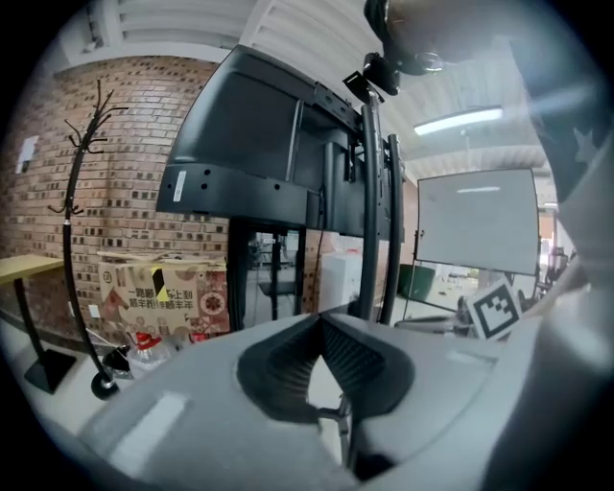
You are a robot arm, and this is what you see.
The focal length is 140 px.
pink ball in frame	NO
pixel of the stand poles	(369, 212)
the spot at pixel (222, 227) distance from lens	82 cm
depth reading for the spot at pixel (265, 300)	63 cm
